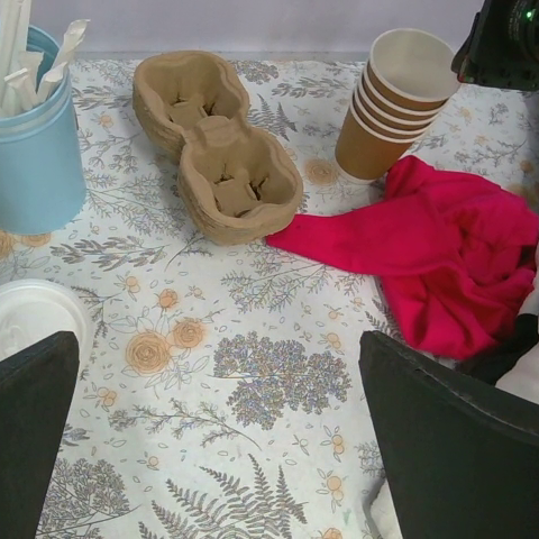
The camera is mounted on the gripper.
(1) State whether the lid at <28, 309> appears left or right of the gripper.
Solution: Left for the lid at <28, 309>.
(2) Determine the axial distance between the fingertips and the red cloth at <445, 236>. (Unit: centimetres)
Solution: I'd say 26.4 centimetres.
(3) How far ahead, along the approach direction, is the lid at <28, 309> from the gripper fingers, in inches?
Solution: The lid at <28, 309> is 6.1 inches ahead.
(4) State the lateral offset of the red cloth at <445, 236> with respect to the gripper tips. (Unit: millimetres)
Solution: 223 millimetres to the right, approximately.
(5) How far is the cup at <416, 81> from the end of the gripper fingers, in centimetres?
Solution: It measures 43.0 centimetres.
